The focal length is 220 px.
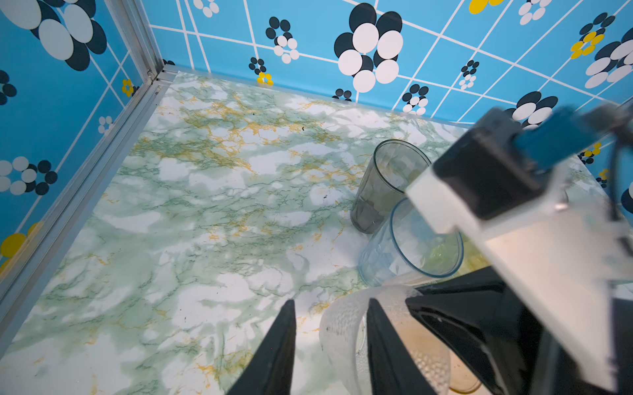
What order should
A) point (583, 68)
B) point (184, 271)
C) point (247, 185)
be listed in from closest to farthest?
point (184, 271), point (247, 185), point (583, 68)

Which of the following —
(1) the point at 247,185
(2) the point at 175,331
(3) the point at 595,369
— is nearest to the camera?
(3) the point at 595,369

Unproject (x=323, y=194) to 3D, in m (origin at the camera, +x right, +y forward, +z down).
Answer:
(-0.012, 0.396, 0.018)

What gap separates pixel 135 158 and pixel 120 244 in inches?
5.21

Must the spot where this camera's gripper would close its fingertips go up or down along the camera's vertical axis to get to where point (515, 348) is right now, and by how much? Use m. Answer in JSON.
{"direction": "down", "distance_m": 0.017}

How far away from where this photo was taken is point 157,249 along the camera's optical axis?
292mm

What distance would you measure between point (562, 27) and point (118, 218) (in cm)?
87.4

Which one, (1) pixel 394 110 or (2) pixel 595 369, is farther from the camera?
(1) pixel 394 110

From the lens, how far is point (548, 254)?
8.2cm

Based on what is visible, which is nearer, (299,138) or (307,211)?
(307,211)

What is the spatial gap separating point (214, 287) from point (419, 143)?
0.485 m

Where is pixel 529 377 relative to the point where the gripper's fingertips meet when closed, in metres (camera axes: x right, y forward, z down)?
(0.087, 0.002, 0.028)

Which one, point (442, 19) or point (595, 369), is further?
point (442, 19)

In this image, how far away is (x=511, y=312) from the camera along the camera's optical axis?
0.104 m

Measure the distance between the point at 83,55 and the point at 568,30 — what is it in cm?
92.0

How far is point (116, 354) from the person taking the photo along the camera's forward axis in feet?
0.767

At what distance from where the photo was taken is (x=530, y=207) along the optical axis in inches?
3.00

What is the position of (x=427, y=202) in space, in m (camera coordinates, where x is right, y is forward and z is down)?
(0.046, 0.106, 0.009)

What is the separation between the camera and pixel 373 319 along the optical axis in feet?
0.263

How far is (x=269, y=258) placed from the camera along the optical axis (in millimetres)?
317

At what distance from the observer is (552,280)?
0.081m

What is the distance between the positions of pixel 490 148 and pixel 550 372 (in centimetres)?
8.1

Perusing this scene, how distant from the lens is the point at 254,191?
368 millimetres

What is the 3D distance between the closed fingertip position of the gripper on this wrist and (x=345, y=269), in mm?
252

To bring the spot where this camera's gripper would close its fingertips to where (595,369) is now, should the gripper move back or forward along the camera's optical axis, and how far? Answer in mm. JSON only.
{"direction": "back", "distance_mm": 18}

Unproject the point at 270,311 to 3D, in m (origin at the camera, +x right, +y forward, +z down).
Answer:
(-0.076, 0.285, 0.155)

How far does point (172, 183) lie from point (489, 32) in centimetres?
66.9
